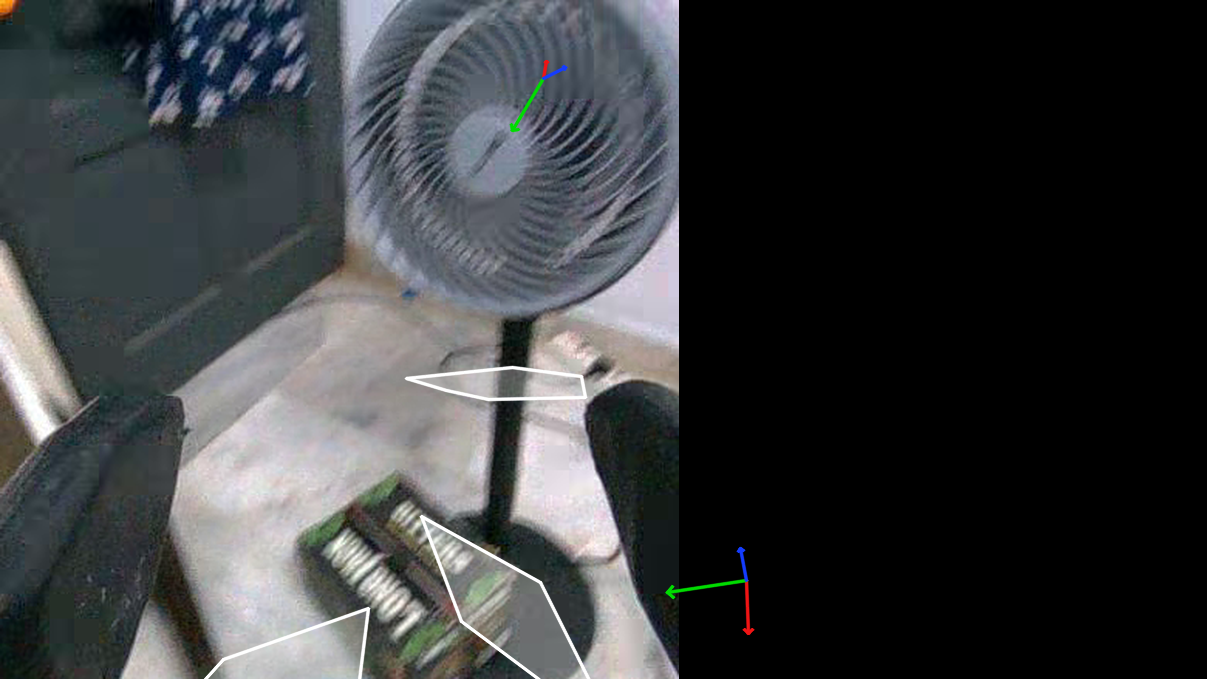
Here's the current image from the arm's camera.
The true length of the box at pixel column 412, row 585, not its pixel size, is 0.259m.
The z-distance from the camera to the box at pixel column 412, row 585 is 0.756m.
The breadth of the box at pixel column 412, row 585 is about 0.183m.
